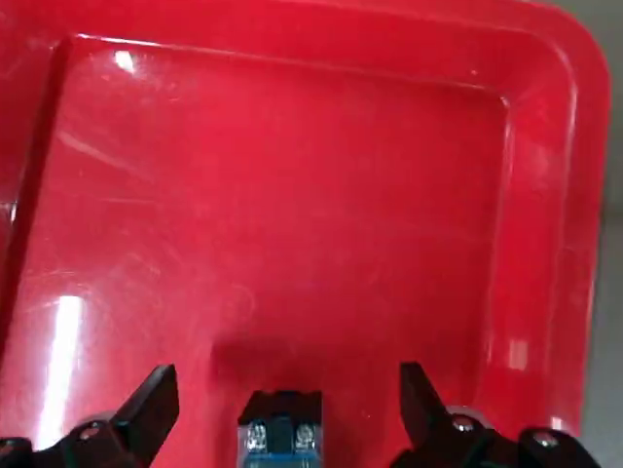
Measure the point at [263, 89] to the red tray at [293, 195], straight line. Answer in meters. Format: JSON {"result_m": 0.052}
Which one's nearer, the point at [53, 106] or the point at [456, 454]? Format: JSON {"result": "point at [456, 454]"}
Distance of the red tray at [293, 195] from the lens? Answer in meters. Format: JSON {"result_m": 0.169}
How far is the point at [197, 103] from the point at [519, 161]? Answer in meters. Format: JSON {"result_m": 0.145}
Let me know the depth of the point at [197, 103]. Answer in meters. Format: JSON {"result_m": 0.173}
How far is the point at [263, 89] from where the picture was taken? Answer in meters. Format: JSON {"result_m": 0.173}
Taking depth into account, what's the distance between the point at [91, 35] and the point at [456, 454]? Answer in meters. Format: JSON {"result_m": 0.216}
